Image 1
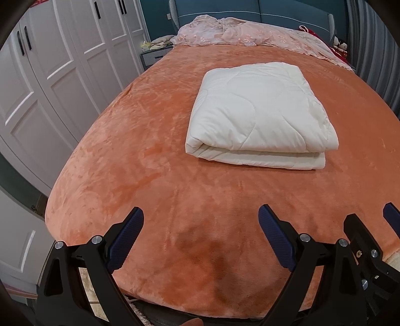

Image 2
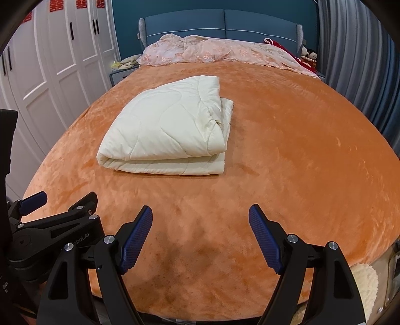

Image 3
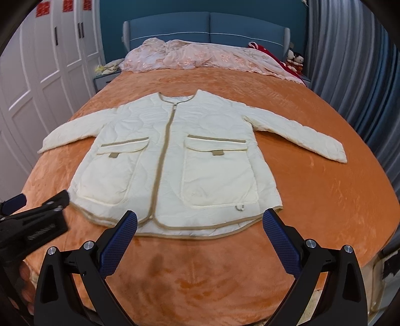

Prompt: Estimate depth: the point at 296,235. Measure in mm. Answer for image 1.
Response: 67 mm.

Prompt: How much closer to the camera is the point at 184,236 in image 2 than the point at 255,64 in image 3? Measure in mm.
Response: 906 mm.

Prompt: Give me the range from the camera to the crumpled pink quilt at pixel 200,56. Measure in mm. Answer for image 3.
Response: 1073 mm.

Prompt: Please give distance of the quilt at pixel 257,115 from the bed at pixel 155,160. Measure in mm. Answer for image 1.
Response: 203 mm.

